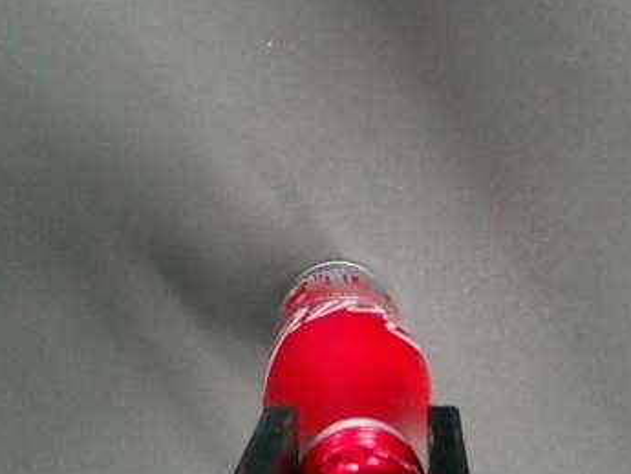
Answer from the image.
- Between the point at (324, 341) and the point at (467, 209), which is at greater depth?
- the point at (467, 209)
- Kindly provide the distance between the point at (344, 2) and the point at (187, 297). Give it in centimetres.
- 14.7 centimeters
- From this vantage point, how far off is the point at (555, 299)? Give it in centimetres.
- 33.1 centimeters
